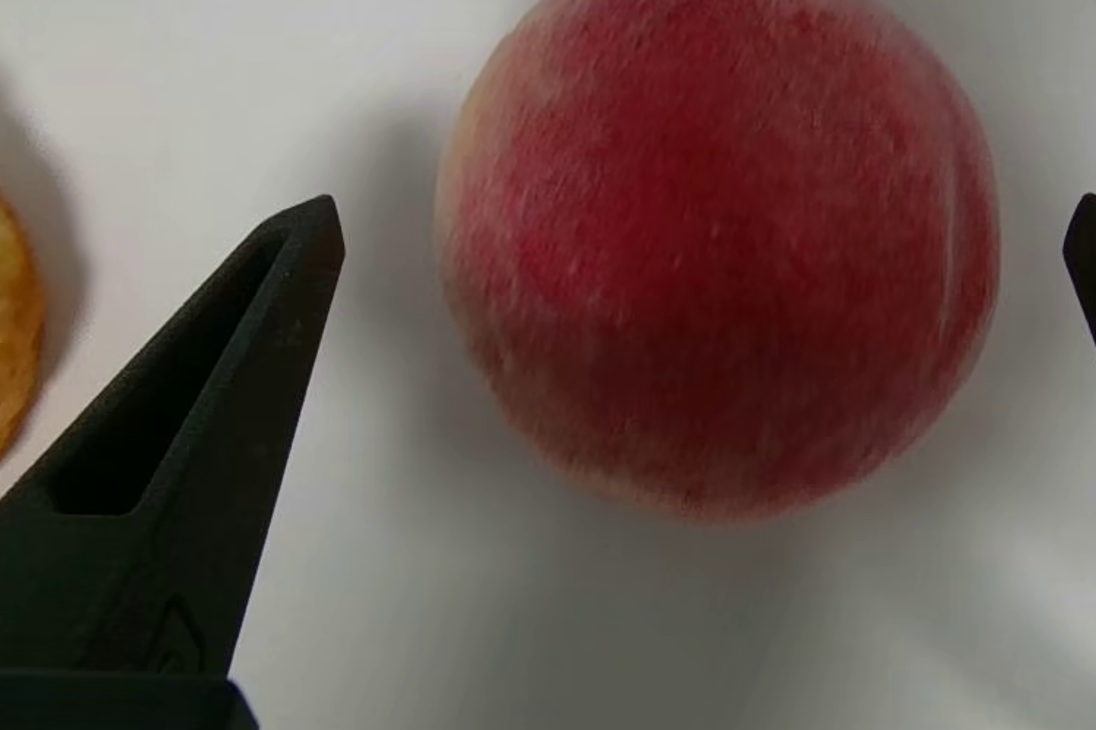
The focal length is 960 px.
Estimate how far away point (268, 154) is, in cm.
18.4
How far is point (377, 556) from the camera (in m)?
0.173
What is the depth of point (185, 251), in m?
0.179
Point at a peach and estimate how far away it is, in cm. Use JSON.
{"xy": [715, 223], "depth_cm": 9.4}
